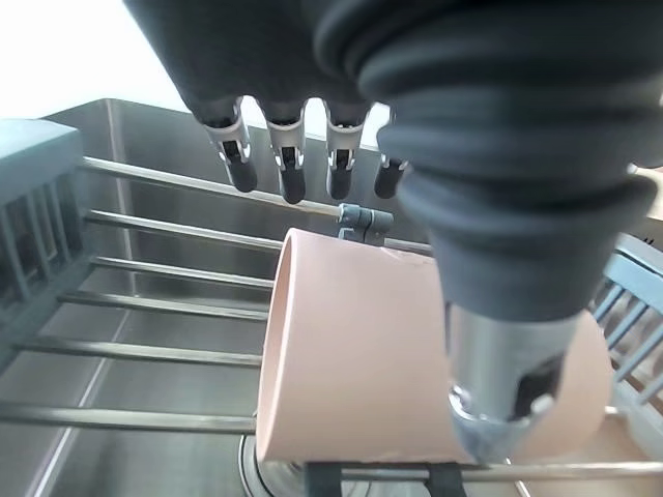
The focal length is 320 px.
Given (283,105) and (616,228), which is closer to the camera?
(616,228)

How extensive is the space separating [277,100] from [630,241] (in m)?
0.26

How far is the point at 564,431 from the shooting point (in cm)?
12.6

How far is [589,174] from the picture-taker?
0.155ft

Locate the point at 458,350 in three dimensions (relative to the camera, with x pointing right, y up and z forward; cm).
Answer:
(2.7, -1.9, 7.2)

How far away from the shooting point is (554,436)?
12.7 centimetres

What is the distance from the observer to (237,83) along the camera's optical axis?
0.08 metres

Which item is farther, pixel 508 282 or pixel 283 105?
pixel 283 105

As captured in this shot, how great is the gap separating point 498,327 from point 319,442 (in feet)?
0.25

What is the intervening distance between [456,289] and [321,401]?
6.2 centimetres

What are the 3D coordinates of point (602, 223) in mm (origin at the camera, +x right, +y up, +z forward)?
(41, 7, 50)

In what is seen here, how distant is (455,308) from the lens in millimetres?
67

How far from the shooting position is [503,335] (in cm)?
6.3

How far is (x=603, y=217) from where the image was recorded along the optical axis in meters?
0.05

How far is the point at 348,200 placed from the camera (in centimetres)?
34.3

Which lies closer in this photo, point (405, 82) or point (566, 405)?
point (405, 82)

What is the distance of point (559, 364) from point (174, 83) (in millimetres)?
116
